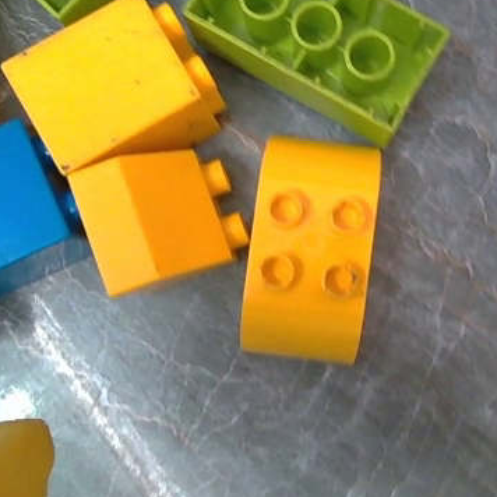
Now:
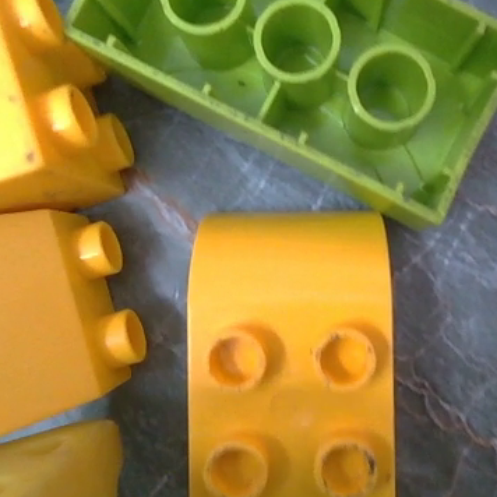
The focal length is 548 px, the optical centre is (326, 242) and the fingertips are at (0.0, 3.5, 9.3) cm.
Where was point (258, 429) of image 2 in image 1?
[291, 250]
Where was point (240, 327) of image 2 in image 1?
[289, 190]
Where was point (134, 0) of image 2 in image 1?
out of view
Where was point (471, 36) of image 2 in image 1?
[416, 29]
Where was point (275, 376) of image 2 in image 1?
[306, 221]
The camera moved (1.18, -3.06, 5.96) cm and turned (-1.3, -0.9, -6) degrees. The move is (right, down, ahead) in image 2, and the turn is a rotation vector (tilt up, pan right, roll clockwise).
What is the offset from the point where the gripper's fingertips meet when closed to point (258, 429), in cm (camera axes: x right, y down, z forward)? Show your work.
Match in image 1: (291, 250)
Lens distortion: small
Corrected for the turn = (291, 250) rotated by (1.3, 0.9, 6) degrees = (300, 234)
Parallax in y = 234 - 429 = -195 px
Pixels from centre = 234 - 242 = -8 px
Depth = (focal length * move down - pixels from centre * move ahead) / parallax = (548 * (-3.06) - (-8) * 5.96) / (-195) = (-1676.88 - (-47.68)) / (-195) = -1629.2 / (-195) = 8.4 cm
Right of the camera = (x - centre x) * depth / focal length = (258 - 326) * 8.4 / 548 = -1.0 cm
Down from the camera = (y - centre y) * depth / focal length = (429 - 242) * 8.4 / 548 = 2.9 cm
From the fingertips = (right, down, depth) - fingertips = (-1.0, 2.9, 8.4) - (0.0, 3.5, 9.3) = (-1.0, -0.6, -0.9) cm
Between the fingers? maybe
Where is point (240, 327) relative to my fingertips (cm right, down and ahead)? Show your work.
Match in image 1: (289, 190)
Lens distortion: small
Corrected for the turn = (289, 190) rotated by (1.3, 0.9, 6) degrees = (304, 174)
Parallax in y = 174 - 327 = -153 px
Pixels from centre = 174 - 242 = -68 px
Depth = (focal length * move down - pixels from centre * move ahead) / parallax = (548 * (-3.06) - (-68) * 5.96) / (-153) = (-1676.88 - (-405.28)) / (-153) = -1271.6 / (-153) = 8.3 cm
Right of the camera = (x - centre x) * depth / focal length = (240 - 326) * 8.3 / 548 = -1.3 cm
Down from the camera = (y - centre y) * depth / focal length = (327 - 242) * 8.3 / 548 = 1.3 cm
From the fingertips = (right, down, depth) - fingertips = (-1.3, 1.3, 8.3) - (0.0, 3.5, 9.3) = (-1.3, -2.2, -1.0) cm
Between the fingers? no
